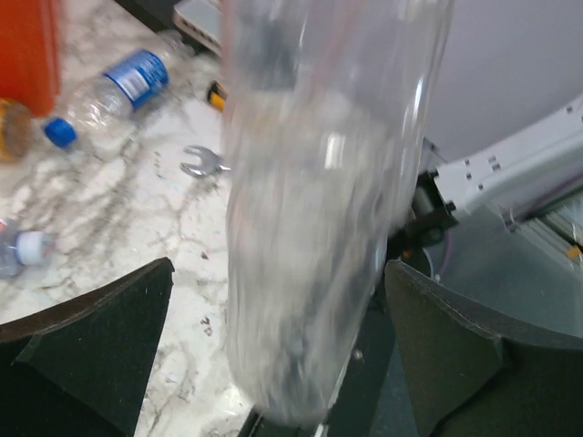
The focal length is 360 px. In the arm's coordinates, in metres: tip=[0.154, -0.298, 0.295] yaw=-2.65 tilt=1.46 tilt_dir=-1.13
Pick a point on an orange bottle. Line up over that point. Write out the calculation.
Orange bottle: pixel (29, 22)
Spot straight below the gripper: (179, 376)
Offset right in the picture: about -0.202 m
Offset up in the picture: about 0.271 m
Picture right, in the arm's axes = (cos(yaw), sin(yaw)) = (cos(-2.65), sin(-2.65)) = (-0.882, -0.472)
Picture up, in the arm's axes = (-sin(yaw), cos(yaw)) = (0.472, -0.882)
Move = offset right * picture right + offset up * picture up = -0.202 * (-0.882, -0.472) + 0.271 * (0.472, -0.882) = (0.306, -0.144) m
Target = tip + move = (0.154, -0.298) + (0.306, -0.144) = (0.460, -0.442) m
Length of the move = sqrt(0.306^2 + (-0.144)^2) = 0.338 m
Lined up before moving (within 0.02 m)? 0.338 >= 0.02, so no
